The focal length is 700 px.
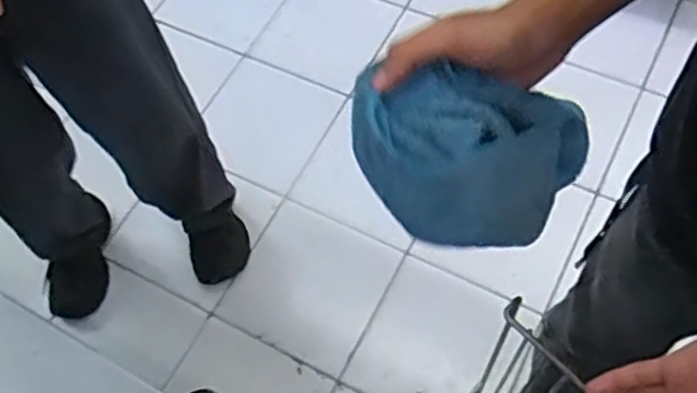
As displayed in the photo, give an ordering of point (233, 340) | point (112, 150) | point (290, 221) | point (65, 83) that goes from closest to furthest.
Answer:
point (65, 83)
point (112, 150)
point (233, 340)
point (290, 221)

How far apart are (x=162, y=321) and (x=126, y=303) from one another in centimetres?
9.4

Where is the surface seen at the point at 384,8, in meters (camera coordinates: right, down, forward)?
(0.093, -0.486, 1.817)

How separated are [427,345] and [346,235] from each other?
306 millimetres

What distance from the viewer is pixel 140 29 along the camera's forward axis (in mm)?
1001

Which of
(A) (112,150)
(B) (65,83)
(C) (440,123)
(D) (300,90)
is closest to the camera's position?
(C) (440,123)

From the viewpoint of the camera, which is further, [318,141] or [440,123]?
[318,141]

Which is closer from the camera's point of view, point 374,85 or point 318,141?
point 374,85

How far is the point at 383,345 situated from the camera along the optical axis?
4.637 feet

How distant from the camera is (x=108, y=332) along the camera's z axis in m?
1.441

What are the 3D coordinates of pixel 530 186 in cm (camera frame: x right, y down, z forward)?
(13.6, -0.7, 52.7)

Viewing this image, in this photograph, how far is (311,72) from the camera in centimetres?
178.0

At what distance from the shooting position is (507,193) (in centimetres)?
51.1

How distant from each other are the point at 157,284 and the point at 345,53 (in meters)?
0.749

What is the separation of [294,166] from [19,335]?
109.0cm

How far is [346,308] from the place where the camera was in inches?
57.54

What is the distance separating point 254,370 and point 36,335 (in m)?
0.856

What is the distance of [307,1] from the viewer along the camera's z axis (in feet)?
6.089

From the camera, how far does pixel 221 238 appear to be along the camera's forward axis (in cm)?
152.7

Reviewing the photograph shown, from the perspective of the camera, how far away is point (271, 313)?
145.9cm

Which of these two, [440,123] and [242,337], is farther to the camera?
[242,337]

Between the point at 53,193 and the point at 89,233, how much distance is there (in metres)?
0.153

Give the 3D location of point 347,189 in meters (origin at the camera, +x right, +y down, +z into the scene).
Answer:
(-0.001, -0.016, 1.603)
